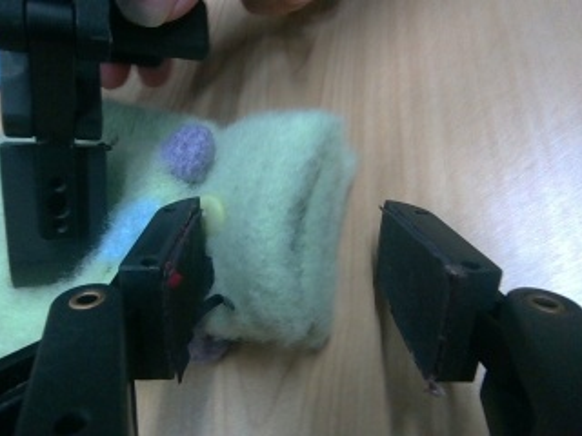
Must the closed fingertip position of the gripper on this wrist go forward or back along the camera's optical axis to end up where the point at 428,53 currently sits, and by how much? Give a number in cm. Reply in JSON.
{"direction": "forward", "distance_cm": 3.1}

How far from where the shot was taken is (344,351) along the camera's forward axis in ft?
0.344

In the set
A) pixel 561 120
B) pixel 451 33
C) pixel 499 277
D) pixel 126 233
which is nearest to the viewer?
pixel 499 277

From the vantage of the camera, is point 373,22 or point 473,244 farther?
point 373,22

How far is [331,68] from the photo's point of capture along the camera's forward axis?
157mm

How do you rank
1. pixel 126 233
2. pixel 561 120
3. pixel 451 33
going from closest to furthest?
1. pixel 126 233
2. pixel 561 120
3. pixel 451 33

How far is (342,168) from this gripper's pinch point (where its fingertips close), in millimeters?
28

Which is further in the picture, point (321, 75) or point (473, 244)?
point (321, 75)

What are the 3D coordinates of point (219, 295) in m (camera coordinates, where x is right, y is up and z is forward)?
(-0.017, -0.018, 0.092)

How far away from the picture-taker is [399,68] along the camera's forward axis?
14.6 cm

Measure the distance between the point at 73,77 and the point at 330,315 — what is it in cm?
8.3

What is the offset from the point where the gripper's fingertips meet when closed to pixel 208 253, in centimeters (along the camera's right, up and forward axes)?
(-1.9, -0.1, -2.0)

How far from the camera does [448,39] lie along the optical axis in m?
0.145

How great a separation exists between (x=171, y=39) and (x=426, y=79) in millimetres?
87

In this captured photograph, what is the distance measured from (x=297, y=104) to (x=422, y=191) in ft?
0.198

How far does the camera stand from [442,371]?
0.071 metres

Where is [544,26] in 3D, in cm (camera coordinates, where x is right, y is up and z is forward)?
(8.2, 6.2, 13.6)

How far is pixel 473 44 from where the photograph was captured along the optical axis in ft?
0.462

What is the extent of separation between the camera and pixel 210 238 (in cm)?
9.5

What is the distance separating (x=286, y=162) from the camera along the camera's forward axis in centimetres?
8.9

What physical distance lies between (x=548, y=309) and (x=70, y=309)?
7.5cm

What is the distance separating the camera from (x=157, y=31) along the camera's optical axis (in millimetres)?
124

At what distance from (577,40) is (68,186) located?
15.2 centimetres

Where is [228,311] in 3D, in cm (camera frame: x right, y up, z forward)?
(-1.5, -2.2, 9.0)

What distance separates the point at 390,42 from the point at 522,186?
0.246 ft

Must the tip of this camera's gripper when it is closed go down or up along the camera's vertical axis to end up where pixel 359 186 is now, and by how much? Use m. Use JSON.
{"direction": "up", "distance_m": 0.018}
